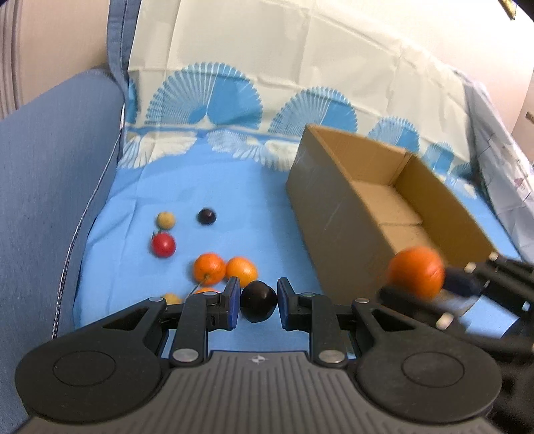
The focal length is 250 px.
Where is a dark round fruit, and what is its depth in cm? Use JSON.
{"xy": [258, 297], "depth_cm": 14.0}
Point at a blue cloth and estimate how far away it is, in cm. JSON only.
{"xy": [60, 147], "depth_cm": 21.3}
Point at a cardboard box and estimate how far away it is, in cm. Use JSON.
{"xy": [405, 210], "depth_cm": 47.5}
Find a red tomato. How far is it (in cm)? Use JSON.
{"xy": [164, 244], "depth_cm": 29.5}
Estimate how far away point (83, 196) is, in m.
0.27
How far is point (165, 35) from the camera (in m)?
0.40
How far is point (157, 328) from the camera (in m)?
0.08
